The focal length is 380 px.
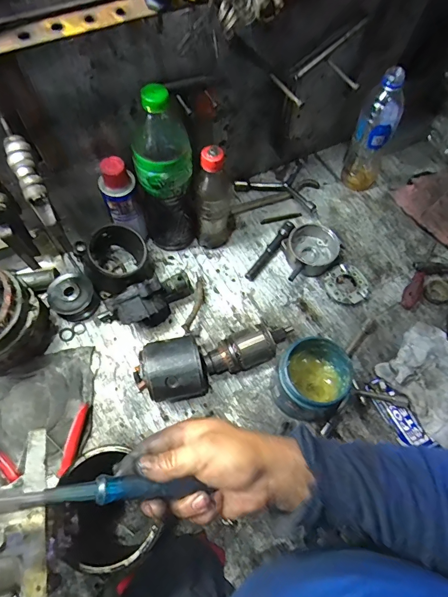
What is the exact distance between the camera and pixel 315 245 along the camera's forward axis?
0.655m

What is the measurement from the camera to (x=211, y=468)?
1.025 ft

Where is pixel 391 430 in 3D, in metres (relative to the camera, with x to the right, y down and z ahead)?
(0.235, 0.186, 0.530)

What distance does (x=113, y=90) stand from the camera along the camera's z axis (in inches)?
17.40

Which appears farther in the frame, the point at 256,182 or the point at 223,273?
the point at 256,182

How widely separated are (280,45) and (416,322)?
45.2cm

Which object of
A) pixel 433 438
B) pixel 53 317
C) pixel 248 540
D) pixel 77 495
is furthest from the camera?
pixel 53 317

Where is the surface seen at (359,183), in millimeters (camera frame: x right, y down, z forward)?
(258, -218, 718)

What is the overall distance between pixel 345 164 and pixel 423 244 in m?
0.206

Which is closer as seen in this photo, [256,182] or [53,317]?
[53,317]

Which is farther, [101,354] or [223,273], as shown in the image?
[223,273]

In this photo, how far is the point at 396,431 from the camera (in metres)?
0.524

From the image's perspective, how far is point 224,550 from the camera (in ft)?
1.518

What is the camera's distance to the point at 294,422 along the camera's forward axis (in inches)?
20.95

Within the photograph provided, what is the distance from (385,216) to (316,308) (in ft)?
0.758

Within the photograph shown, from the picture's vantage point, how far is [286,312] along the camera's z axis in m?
0.607

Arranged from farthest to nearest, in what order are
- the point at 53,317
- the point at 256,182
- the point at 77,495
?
the point at 256,182
the point at 53,317
the point at 77,495

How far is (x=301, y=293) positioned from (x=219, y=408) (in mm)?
230

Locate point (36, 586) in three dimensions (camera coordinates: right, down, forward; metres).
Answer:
(-0.138, 0.212, 0.278)

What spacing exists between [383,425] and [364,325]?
0.148 m

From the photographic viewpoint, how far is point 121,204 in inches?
21.24

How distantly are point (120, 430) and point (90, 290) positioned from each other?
0.690ft

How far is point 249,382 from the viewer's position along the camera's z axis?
21.87 inches
